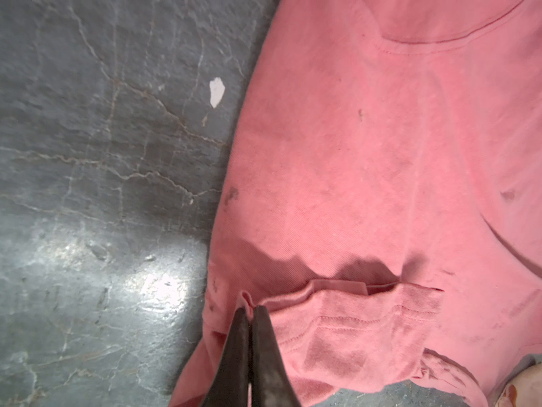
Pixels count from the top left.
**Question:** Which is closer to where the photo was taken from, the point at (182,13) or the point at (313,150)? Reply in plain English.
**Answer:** The point at (182,13), I think.

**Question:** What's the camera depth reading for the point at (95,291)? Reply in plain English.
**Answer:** That's 93 mm.

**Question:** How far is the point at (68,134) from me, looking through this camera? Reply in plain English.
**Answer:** 72 mm, roughly.

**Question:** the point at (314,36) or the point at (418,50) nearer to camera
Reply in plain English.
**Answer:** Going with the point at (314,36).

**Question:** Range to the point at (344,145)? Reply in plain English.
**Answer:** It's 119 mm away.

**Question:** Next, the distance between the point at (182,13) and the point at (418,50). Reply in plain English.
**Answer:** Just about 116 mm.

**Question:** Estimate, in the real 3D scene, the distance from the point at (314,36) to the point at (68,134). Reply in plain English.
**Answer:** Roughly 103 mm.

